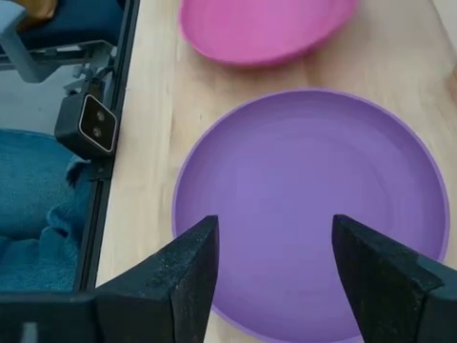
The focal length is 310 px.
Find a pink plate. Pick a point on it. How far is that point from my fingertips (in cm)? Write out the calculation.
Where the fingertips would meet: at (278, 226), depth ≈ 10.9 cm
Pink plate: at (245, 32), depth ≈ 33.5 cm
Forward = object depth - fingertip depth = 33.5 - 10.9 = 22.6 cm
Right of the fingertips ≈ -1.4 cm
Down from the fingertips ≈ -17.1 cm
Distance = √(forward² + right² + down²) = √(22.6² + (-1.4)² + (-17.1)²) = 28.4 cm
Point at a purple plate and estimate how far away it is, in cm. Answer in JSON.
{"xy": [307, 156], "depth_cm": 26.0}
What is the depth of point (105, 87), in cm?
34.2
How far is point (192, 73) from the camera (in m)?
0.33
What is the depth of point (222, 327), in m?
0.22
